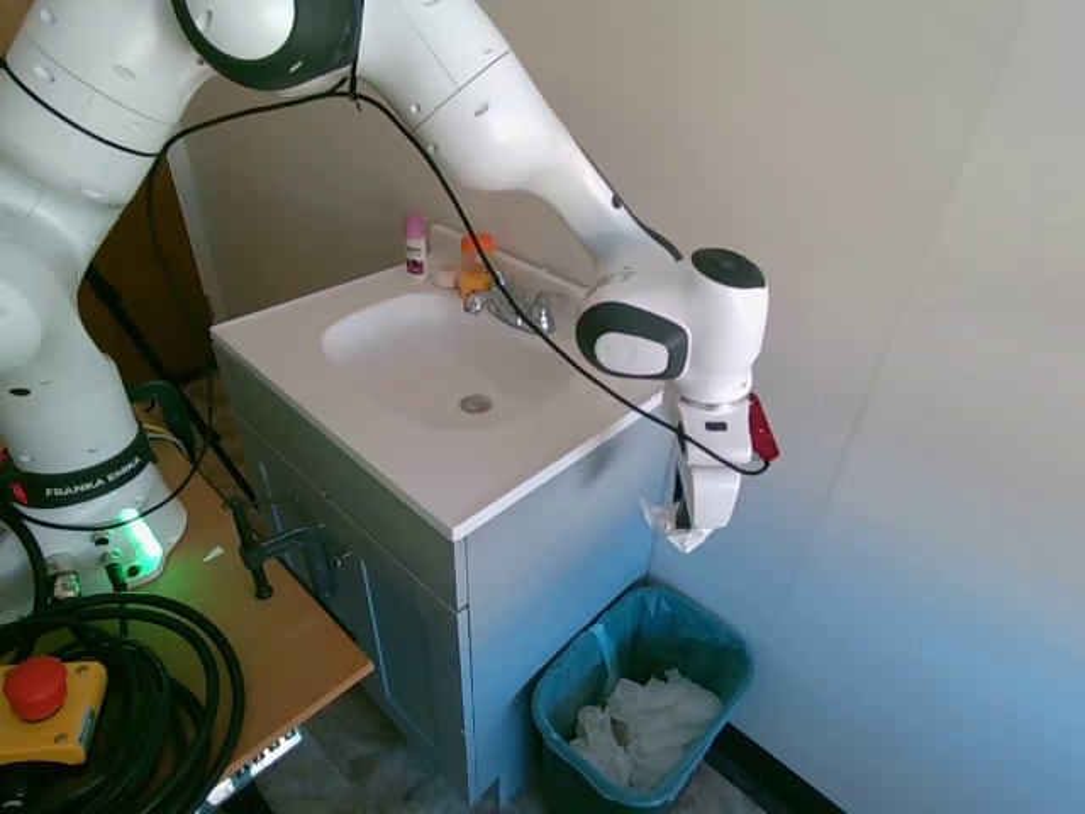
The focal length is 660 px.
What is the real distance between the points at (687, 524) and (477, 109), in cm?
51.7
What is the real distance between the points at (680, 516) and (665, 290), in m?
0.300
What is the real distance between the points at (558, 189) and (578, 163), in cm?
3.0
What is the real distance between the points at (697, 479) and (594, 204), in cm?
28.8
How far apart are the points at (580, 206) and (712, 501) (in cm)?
31.8
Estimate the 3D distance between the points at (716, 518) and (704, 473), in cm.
5.3
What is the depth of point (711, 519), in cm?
66.2
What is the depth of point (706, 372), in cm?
62.6
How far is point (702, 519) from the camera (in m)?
0.663
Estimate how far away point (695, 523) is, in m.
0.666
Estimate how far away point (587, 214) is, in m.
0.664
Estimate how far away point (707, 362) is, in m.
0.616
